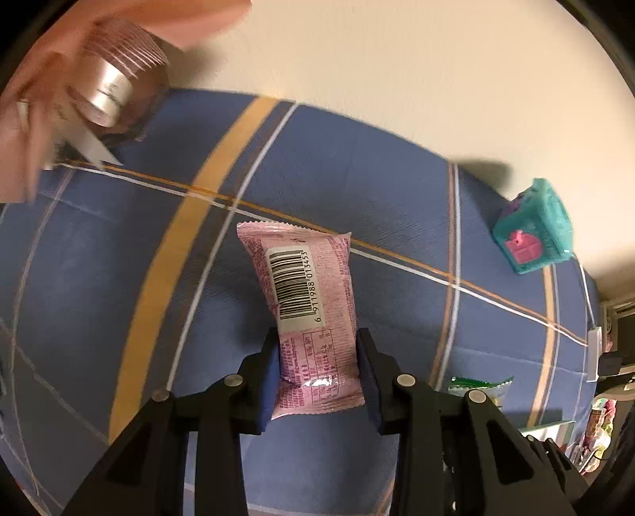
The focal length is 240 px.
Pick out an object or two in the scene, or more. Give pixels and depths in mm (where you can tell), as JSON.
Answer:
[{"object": "pink snack packet", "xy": [313, 286], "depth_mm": 110}, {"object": "blue plaid cloth", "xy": [99, 258]}]

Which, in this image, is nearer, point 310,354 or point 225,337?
point 310,354

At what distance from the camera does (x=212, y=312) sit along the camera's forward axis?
15.6 cm

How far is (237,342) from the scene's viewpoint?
0.154m

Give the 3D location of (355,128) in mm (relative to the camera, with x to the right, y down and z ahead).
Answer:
(42, -155, 227)

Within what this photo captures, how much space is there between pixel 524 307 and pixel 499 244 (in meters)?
0.084

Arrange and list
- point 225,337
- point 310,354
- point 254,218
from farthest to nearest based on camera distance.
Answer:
point 254,218, point 225,337, point 310,354

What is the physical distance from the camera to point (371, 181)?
208mm

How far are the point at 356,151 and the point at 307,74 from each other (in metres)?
0.103

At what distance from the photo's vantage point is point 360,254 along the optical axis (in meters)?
0.185

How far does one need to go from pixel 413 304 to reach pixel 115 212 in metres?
0.269

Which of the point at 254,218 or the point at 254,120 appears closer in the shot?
the point at 254,218

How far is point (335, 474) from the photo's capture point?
0.450 ft

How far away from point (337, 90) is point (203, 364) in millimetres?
279

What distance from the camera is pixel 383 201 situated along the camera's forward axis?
8.02 inches

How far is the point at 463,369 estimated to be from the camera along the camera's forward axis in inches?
6.90

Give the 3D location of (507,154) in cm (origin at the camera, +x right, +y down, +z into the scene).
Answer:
(22.9, -14.2, 19.9)

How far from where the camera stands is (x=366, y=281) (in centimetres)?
18.0
